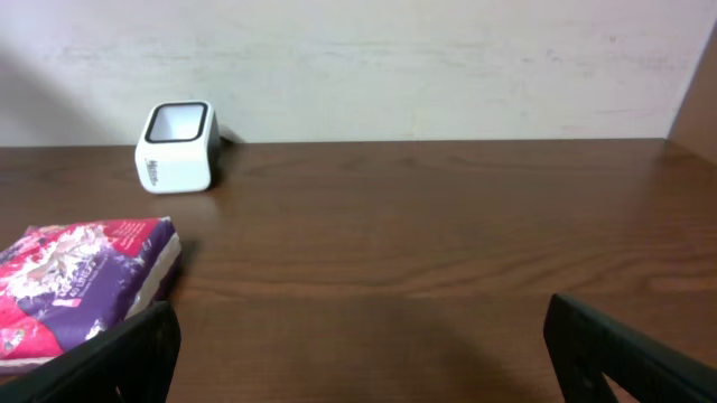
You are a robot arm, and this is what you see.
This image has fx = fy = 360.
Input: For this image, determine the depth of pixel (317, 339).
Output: 0.281 m
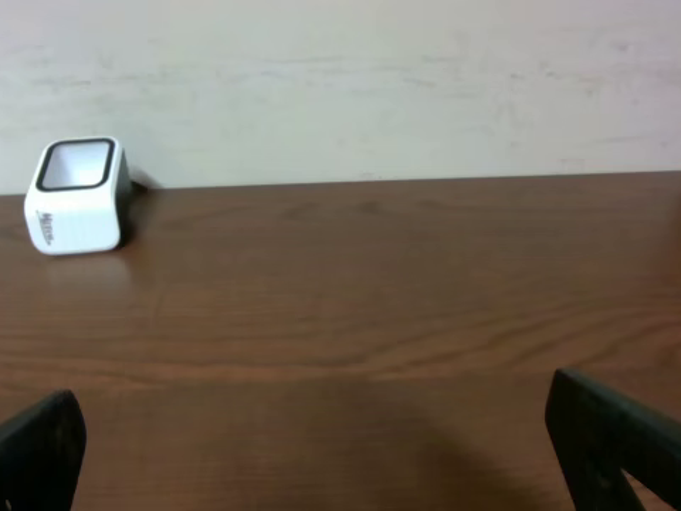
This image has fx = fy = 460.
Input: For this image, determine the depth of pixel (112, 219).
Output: 0.443 m
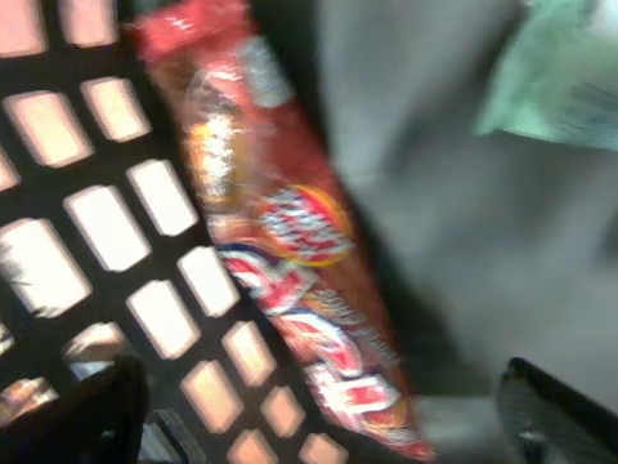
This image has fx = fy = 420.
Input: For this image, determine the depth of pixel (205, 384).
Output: 0.151 m
